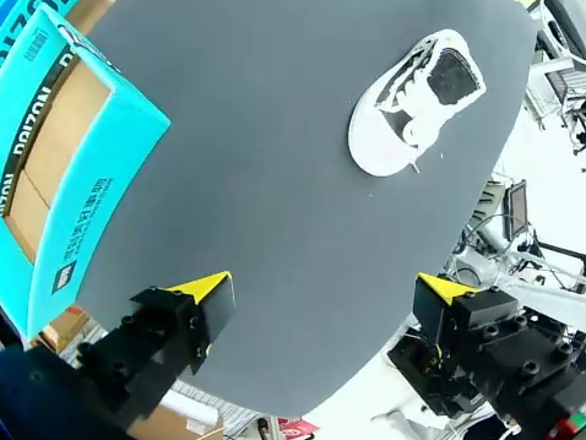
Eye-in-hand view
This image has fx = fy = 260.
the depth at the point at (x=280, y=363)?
about 370 millimetres
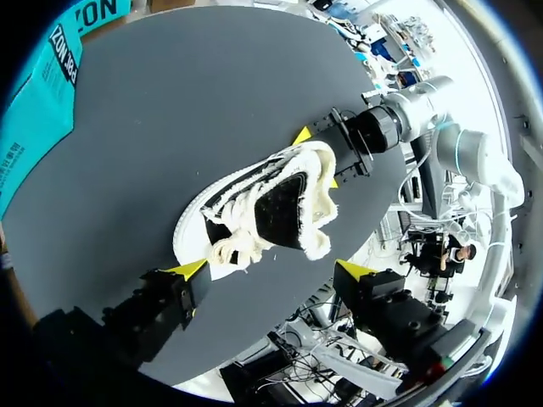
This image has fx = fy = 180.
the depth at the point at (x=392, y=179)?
about 471 millimetres
